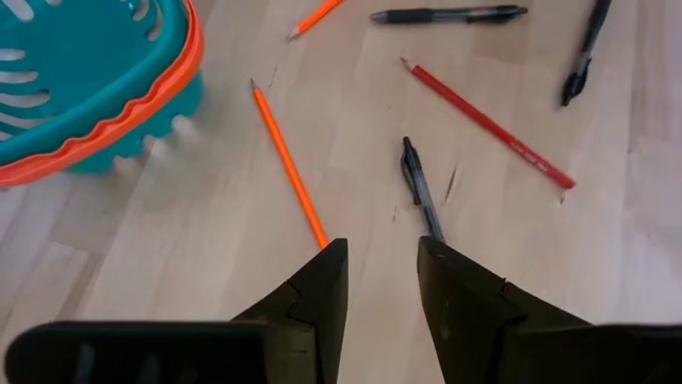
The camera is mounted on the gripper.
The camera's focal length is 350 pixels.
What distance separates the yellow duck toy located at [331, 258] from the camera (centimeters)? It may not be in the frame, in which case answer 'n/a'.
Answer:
n/a
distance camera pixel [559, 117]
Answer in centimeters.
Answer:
29
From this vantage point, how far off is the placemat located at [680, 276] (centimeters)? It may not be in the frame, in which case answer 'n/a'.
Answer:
n/a
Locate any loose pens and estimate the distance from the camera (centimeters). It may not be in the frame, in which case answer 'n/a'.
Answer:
[421, 190], 27cm
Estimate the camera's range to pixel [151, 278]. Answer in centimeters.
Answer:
25
